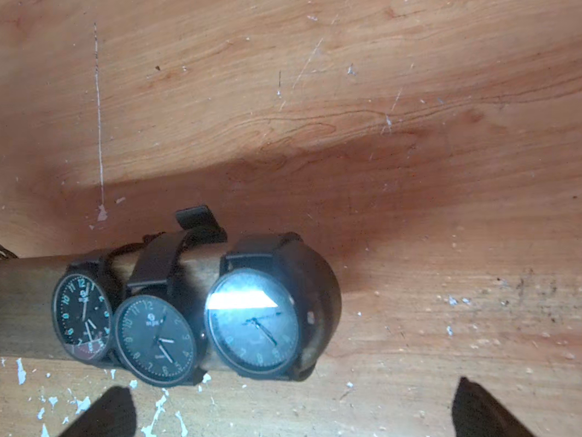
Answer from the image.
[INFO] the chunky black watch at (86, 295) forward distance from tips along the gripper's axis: 6.8 cm.
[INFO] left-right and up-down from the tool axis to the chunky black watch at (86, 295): Left by 9.7 cm, down by 2.6 cm.
